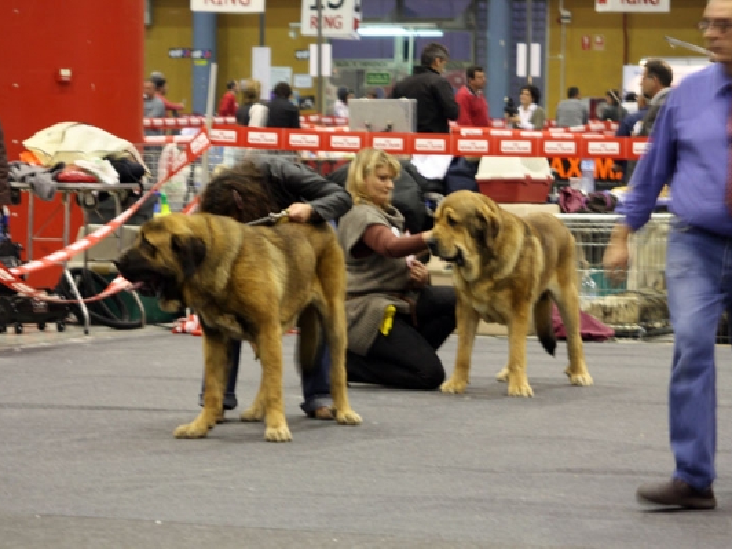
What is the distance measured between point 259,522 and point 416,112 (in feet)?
29.3

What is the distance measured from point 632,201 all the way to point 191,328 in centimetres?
605

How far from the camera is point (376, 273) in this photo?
8064 millimetres

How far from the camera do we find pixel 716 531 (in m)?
4.68

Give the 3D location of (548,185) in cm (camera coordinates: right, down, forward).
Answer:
(153, -75, 1244)

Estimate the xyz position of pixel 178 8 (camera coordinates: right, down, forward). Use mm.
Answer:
(-4782, -6761, 37547)

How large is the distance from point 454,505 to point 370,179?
294cm

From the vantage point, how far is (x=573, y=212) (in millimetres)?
11337

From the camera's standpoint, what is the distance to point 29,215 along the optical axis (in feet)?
36.4

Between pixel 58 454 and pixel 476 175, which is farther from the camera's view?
pixel 476 175

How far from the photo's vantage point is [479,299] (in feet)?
25.9

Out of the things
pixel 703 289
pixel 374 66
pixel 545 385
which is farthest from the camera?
pixel 374 66

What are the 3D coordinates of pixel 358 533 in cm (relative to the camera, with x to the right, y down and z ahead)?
(-2, 80, 455)

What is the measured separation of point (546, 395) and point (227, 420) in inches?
77.2

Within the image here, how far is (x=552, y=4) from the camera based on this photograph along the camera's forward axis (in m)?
35.7

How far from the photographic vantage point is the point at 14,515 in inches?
187

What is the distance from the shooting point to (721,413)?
24.1 ft

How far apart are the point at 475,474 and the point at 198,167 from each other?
6.99 metres

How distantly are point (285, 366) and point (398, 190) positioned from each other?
52.8 inches

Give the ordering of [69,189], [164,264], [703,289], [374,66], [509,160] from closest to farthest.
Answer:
1. [703,289]
2. [164,264]
3. [69,189]
4. [509,160]
5. [374,66]

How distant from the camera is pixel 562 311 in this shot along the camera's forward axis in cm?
844

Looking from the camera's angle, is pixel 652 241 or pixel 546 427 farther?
pixel 652 241

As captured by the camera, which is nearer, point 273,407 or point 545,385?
point 273,407
